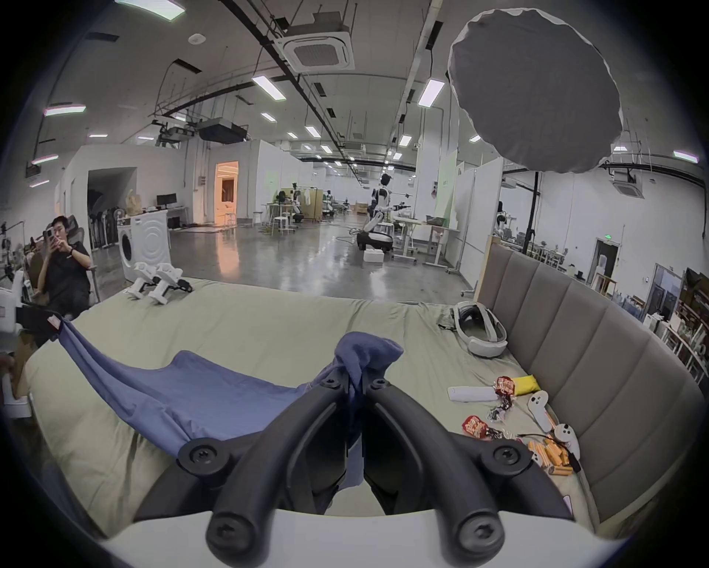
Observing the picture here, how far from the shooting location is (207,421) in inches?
12.59

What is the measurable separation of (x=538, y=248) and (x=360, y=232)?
7.468 metres

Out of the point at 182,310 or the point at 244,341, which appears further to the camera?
the point at 182,310

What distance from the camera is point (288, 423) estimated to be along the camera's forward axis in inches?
2.43

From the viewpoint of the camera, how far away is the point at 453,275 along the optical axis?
10.610 feet

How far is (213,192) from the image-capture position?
5.845 m

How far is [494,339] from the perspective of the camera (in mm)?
602

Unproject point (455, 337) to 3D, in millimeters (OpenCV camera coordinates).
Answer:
(389, 203, 737)

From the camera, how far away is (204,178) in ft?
18.419

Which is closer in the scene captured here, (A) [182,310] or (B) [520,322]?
(B) [520,322]

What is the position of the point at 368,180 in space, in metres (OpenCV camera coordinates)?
(0.475, -3.483, 6.518)

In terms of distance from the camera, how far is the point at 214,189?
5833 mm

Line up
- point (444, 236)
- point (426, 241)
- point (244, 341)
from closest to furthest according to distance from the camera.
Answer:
point (244, 341), point (444, 236), point (426, 241)

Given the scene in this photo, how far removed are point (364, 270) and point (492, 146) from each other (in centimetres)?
246.2

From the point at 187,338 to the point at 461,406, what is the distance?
33.94 inches

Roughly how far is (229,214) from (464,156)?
809.5 cm

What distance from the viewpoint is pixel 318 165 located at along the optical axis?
6589mm

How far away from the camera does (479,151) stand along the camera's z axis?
526.9cm

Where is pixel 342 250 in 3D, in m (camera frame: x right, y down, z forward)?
(-0.245, -0.665, 4.087)

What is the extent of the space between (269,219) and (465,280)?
5.919 meters

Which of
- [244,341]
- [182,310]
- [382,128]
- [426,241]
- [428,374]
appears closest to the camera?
[428,374]

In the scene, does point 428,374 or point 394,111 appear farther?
point 394,111

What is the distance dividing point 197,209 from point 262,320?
7593 millimetres
